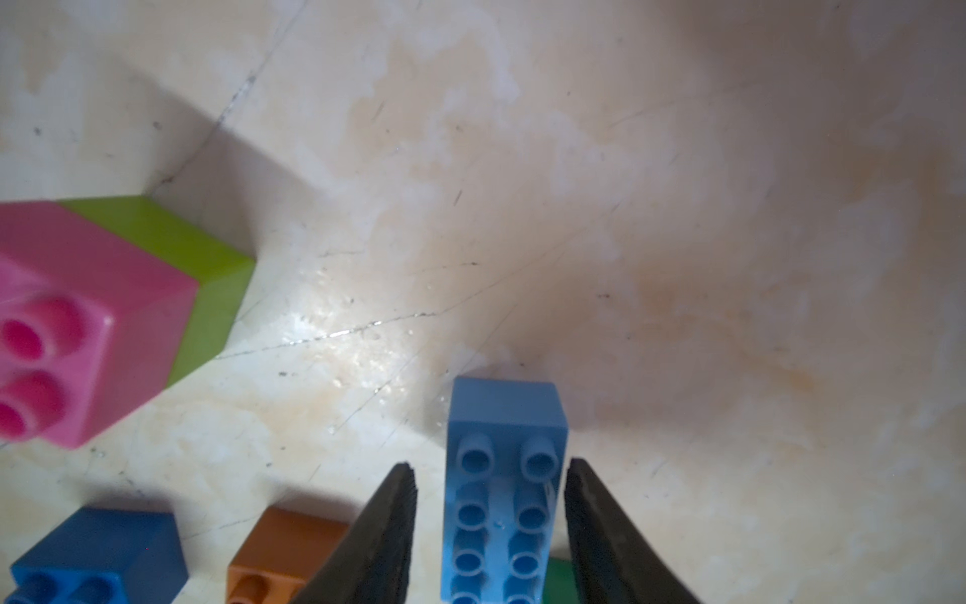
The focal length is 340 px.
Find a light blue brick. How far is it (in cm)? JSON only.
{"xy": [507, 420], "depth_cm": 8.6}
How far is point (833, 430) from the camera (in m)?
0.114
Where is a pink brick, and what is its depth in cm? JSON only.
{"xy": [95, 303], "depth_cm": 5.7}
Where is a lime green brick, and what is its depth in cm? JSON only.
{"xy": [136, 219], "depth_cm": 7.9}
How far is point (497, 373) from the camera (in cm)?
10.5
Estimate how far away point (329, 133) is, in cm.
8.4
